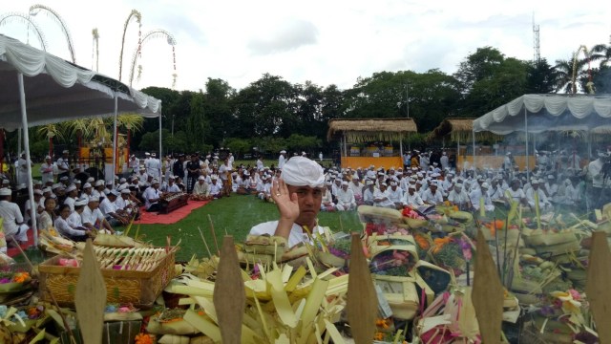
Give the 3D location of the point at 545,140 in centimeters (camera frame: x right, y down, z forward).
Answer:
(1127, -146, 2170)

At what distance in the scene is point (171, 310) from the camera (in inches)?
78.8

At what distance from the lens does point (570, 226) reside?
9.23ft

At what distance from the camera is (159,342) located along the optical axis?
1.82m

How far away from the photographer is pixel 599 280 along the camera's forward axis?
124 cm

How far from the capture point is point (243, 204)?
14148 millimetres

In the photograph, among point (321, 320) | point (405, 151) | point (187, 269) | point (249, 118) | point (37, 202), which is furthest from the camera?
point (249, 118)

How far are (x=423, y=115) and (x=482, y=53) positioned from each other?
9658 mm

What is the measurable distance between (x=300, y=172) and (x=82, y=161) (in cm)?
1537

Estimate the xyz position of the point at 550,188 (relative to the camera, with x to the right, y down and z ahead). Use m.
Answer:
(6.88, 0.47, 12.99)

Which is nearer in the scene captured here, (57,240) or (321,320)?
(321,320)

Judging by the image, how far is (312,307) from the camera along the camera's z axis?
1.50 m

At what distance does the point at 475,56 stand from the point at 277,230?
4885cm

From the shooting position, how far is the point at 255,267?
2.08 meters

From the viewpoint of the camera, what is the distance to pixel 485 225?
8.74ft

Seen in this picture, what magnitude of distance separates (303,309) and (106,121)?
905 inches

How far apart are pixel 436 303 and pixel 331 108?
1915 inches

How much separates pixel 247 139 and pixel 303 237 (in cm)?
4308

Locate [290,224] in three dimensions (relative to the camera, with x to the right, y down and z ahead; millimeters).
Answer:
(-89, 314, 2789)

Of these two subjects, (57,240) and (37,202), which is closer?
(57,240)

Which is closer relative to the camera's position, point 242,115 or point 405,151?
point 405,151

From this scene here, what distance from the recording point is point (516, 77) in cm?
3903

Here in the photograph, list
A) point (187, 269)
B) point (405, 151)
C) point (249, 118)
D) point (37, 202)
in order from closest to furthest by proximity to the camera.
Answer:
point (187, 269) → point (37, 202) → point (405, 151) → point (249, 118)
